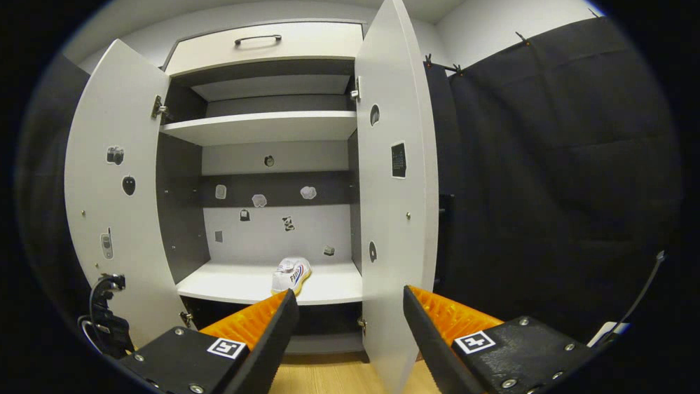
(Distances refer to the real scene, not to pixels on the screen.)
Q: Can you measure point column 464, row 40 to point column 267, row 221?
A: The distance separating point column 464, row 40 and point column 267, row 221 is roughly 80.1 in.
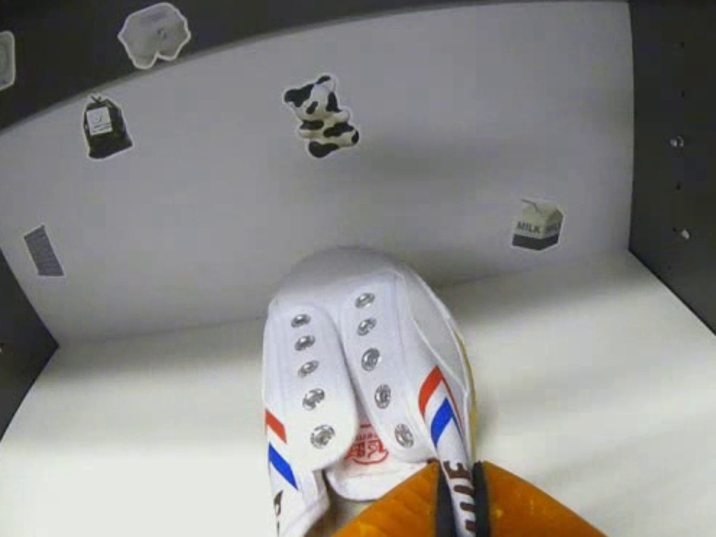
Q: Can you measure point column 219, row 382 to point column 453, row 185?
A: The distance separating point column 219, row 382 and point column 453, row 185 is roughly 8.6 in.
